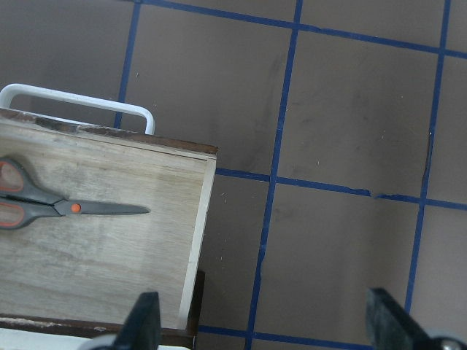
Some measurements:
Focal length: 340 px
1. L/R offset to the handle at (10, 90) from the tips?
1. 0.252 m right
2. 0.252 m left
2
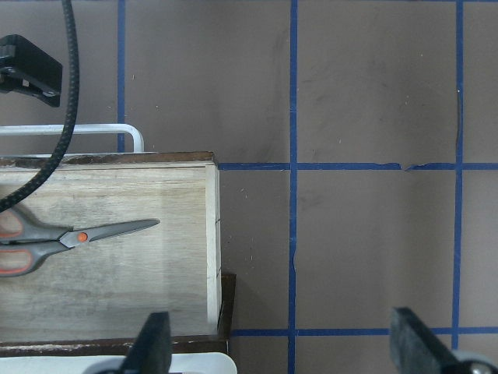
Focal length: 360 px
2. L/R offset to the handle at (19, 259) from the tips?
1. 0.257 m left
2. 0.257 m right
1
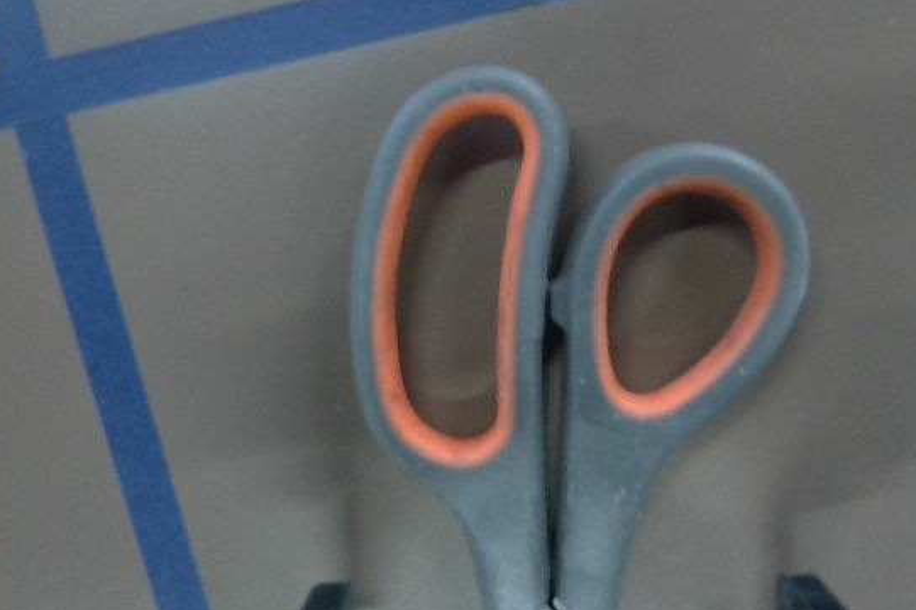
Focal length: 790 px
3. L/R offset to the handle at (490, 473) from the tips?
0.014 m left
